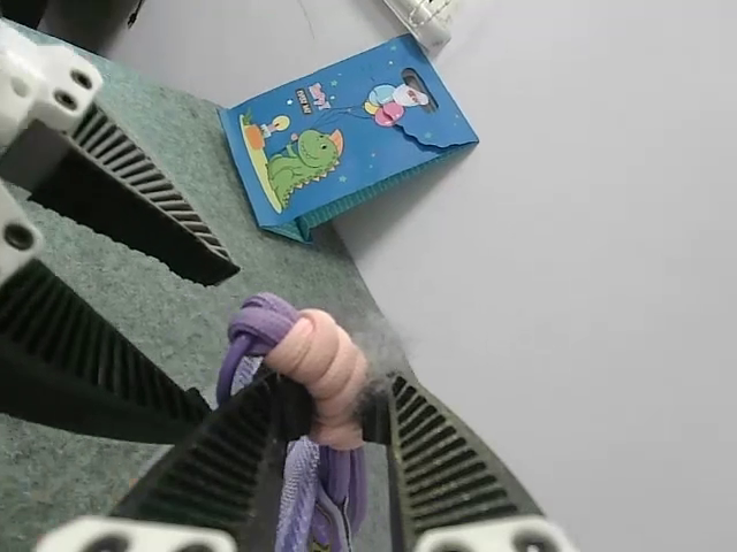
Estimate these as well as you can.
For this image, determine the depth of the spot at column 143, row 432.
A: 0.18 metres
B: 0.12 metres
B
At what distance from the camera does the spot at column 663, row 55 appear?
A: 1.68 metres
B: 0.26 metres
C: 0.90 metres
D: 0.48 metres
D
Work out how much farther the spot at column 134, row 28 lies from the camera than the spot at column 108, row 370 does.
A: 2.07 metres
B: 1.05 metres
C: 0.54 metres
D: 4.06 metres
B
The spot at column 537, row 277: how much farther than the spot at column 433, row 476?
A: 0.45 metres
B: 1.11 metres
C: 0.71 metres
A
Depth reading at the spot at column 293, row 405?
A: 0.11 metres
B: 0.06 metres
A
